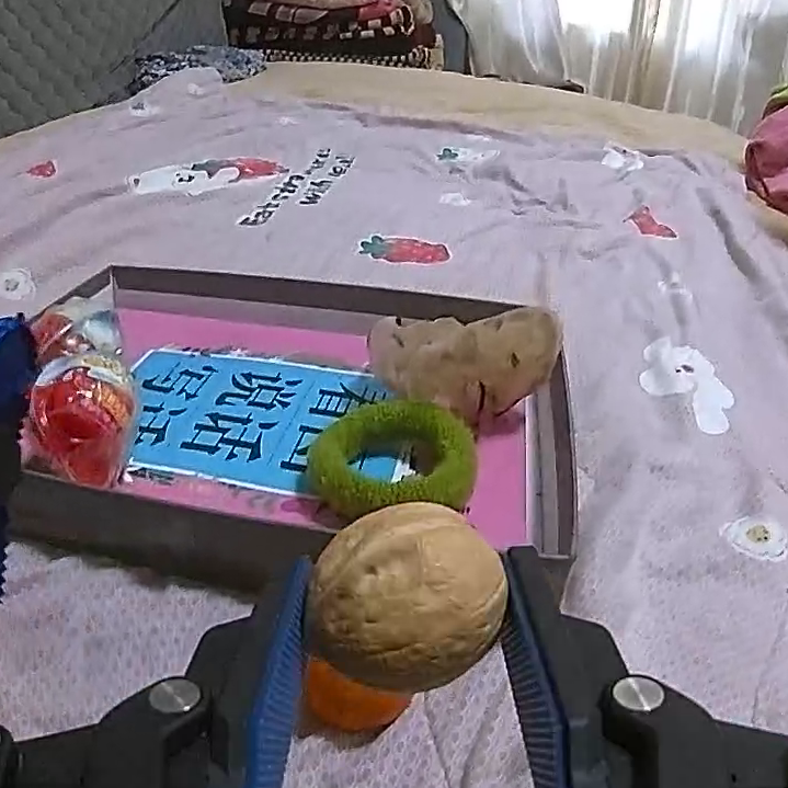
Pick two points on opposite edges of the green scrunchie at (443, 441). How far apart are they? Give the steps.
True size ≈ 7.1 cm
Edge pixels: (307, 466), (474, 451)
Size in pixels = √((474 − 307)² + (466 − 451)²) = 168 px
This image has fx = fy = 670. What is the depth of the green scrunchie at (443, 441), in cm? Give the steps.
Depth = focal length × true size / size in pixels = 670 × 7.1 / 168 = 28.3 cm
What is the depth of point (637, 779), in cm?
6.3
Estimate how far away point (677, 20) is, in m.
2.315
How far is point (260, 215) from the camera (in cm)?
60.5
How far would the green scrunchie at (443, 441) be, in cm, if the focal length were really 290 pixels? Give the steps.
Depth = focal length × true size / size in pixels = 290 × 7.1 / 168 = 12.3 cm
